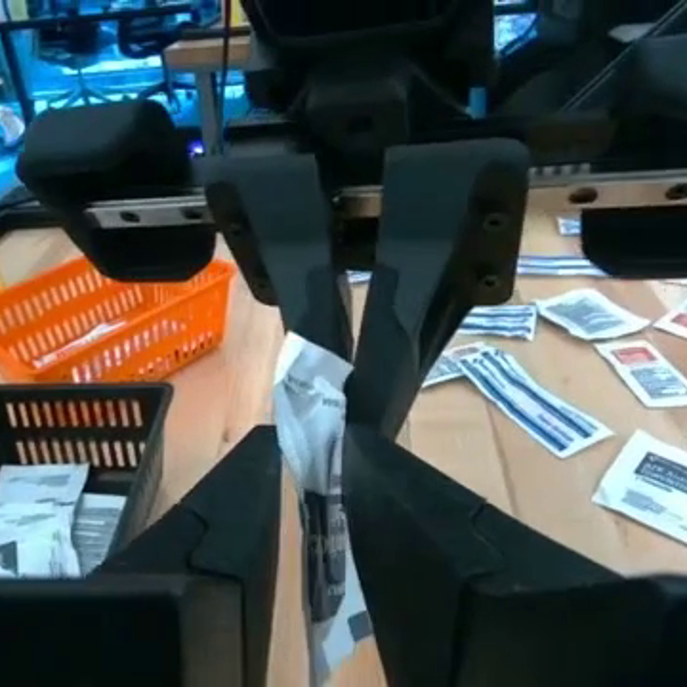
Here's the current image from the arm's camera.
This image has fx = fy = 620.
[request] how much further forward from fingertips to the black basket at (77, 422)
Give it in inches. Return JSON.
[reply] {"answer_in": 7.7}
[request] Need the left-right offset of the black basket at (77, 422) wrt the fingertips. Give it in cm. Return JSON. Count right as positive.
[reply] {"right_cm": -10.6}
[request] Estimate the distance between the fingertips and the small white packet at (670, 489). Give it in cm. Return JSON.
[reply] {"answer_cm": 26.2}
